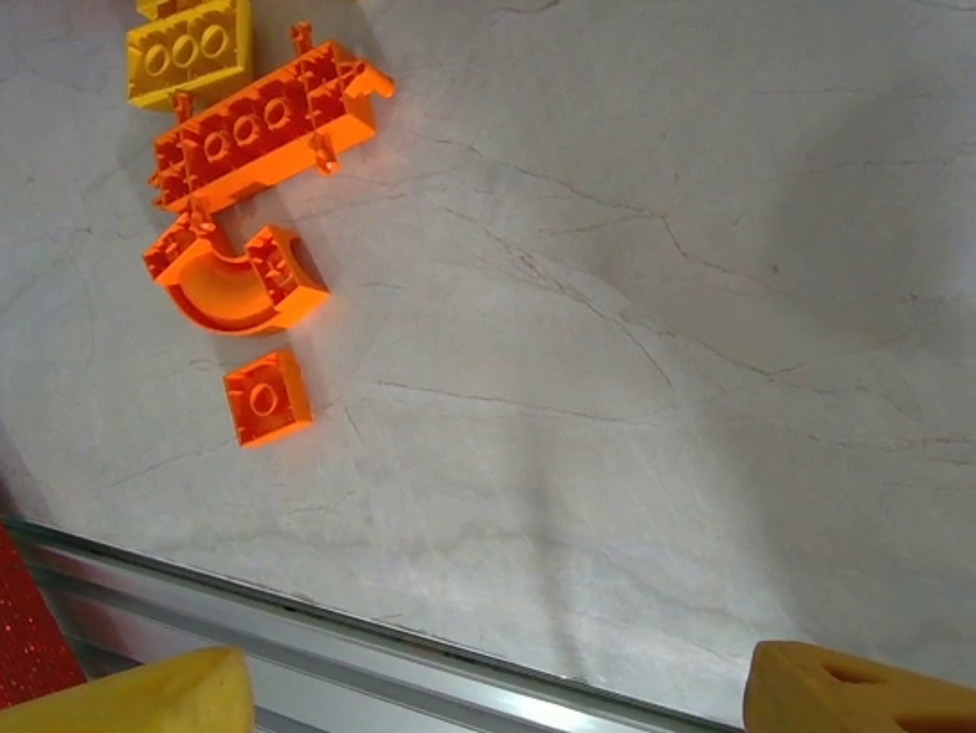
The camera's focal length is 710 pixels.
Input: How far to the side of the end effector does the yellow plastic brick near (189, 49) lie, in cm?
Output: 12.7 centimeters to the left
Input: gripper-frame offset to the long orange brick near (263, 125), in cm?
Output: 9.0 centimeters to the left, 5.3 centimeters up, 23.1 centimeters forward
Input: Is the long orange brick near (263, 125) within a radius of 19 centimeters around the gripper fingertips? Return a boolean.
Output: false
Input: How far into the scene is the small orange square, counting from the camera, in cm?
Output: approximately 28.8 centimeters
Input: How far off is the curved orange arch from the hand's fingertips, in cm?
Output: approximately 24.7 centimeters
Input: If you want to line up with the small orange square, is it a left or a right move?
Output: left
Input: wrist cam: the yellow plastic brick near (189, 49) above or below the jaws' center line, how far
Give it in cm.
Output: 8.1 centimeters up
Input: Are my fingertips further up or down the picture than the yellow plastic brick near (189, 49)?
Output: down
